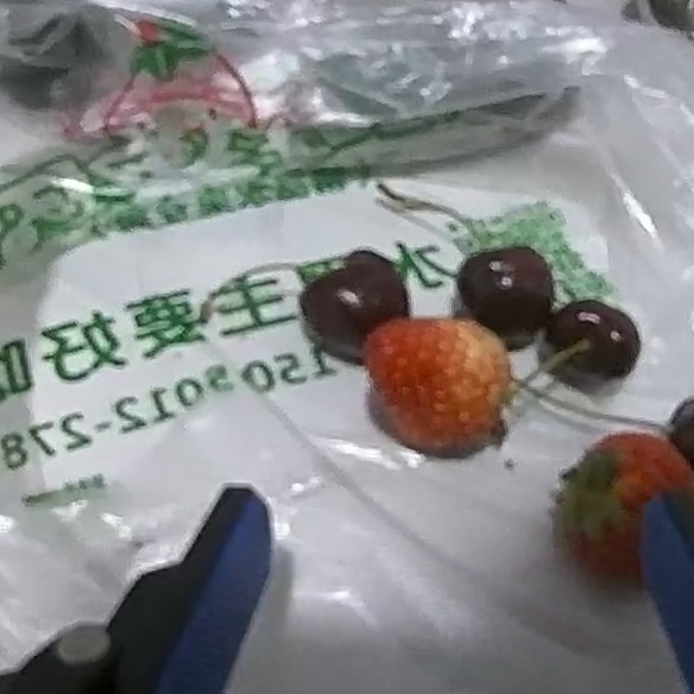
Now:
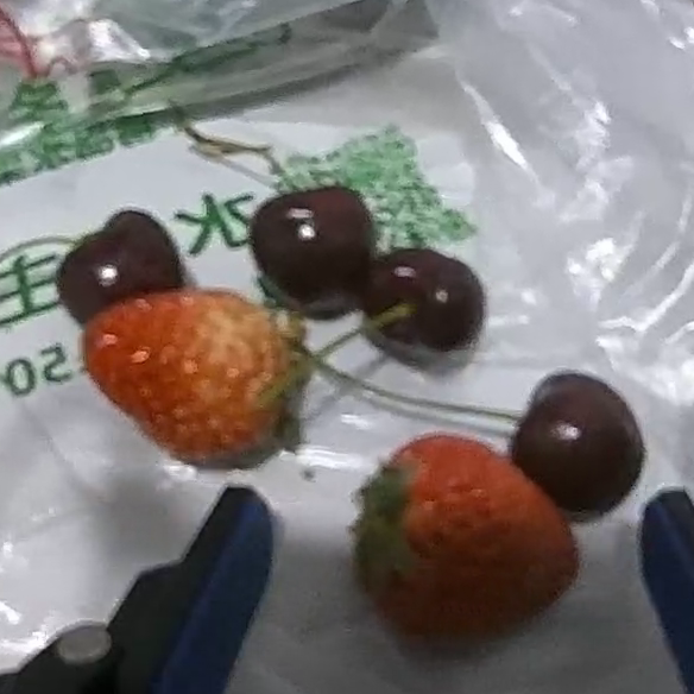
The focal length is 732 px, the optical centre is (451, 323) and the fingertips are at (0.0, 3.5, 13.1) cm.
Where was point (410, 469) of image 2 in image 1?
[618, 451]
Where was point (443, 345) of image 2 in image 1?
[609, 374]
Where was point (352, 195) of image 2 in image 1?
[535, 254]
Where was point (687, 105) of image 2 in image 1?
out of view
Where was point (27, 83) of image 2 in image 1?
[241, 131]
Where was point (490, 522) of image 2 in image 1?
[672, 490]
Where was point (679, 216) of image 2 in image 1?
out of view
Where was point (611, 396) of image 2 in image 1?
out of view
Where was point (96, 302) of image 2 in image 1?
[341, 320]
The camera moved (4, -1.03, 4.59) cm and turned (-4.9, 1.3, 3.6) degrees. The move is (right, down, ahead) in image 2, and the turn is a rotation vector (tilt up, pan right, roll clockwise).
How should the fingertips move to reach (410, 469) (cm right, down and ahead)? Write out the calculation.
Same point in image 1: (618, 451)
Lens distortion: small
Without the rotation = (618, 451) rotated by (4.9, -1.3, -3.6) degrees = (605, 377)
Parallax in x = 605 − 410 = 195 px
Pixels from centre = 605 − 451 = 154 px
Depth = (focal length × move right − pixels from centre × move ahead) / parallax = (732 × 4 − 154 × 4.59) / 195 = (2928 − 706.86) / 195 = 2221.14 / 195 = 11.4 cm
Right of the camera = (x − centre x) × depth / focal length = (410 − 451) × 11.4 / 732 = -0.6 cm
Down from the camera = (y − centre y) × depth / focal length = (469 − 323) × 11.4 / 732 = 2.3 cm
From the fingertips = (right, down, depth) − fingertips = (-0.6, 2.3, 11.4) − (0.0, 3.5, 13.1) = (-0.6, -1.2, -1.7) cm
Between the fingers? maybe
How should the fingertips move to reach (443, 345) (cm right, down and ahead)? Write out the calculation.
Same point in image 1: (609, 374)
Lens distortion: small
Without the rotation = (609, 374) rotated by (4.9, -1.3, -3.6) degrees = (592, 302)
Parallax in x = 592 − 443 = 149 px
Pixels from centre = 592 − 451 = 141 px
Depth = (focal length × move right − pixels from centre × move ahead) / parallax = (732 × 4 − 141 × 4.59) / 149 = (2928 − 647.19) / 149 = 2280.81 / 149 = 15.3 cm
Right of the camera = (x − centre x) × depth / focal length = (443 − 451) × 15.3 / 732 = -0.2 cm
Down from the camera = (y − centre y) × depth / focal length = (345 − 323) × 15.3 / 732 = 0.5 cm
From the fingertips = (right, down, depth) − fingertips = (-0.2, 0.5, 15.3) − (0.0, 3.5, 13.1) = (-0.2, -3.0, 2.2) cm
Between the fingers? no
